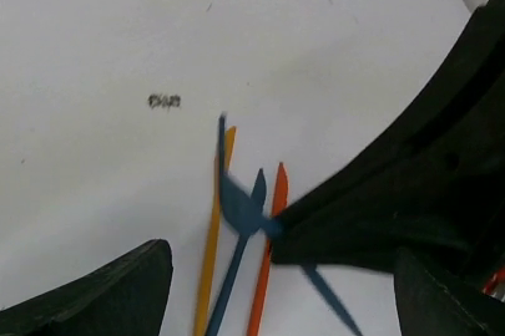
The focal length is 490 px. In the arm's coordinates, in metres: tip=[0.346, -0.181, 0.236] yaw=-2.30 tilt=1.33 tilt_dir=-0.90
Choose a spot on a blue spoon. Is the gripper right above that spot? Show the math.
Blue spoon: at (247, 225)
Spot straight below the gripper: (94, 329)
Error right in the picture ≈ 0.010 m
Error up in the picture ≈ 0.023 m
Picture right, in the arm's axes = (cos(yaw), sin(yaw)) = (cos(-2.30), sin(-2.30)) = (-0.666, -0.746)
Picture up, in the arm's axes = (-sin(yaw), cos(yaw)) = (0.746, -0.666)
Move = error right × picture right + error up × picture up = 0.010 × (-0.666, -0.746) + 0.023 × (0.746, -0.666) = (0.010, -0.023) m
Goal = tip + move = (0.346, -0.181) + (0.010, -0.023) = (0.356, -0.204) m
Length of the move = √(0.010² + (-0.023)²) = 0.025 m
Lined up (within 0.02 m)? 0.025 ≥ 0.02, so no
